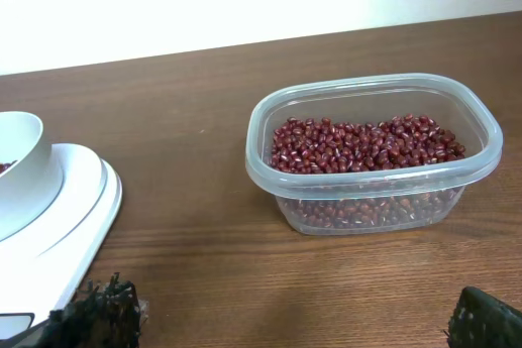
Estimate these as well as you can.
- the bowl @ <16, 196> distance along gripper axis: 11.8 cm
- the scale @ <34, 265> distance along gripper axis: 10.8 cm
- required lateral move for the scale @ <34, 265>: Left
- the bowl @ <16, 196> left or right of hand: Left
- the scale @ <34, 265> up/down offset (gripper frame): Down: 7.7 cm
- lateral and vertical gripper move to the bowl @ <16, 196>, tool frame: Left: 18.8 cm, then down: 2.7 cm
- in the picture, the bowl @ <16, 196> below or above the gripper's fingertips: Above
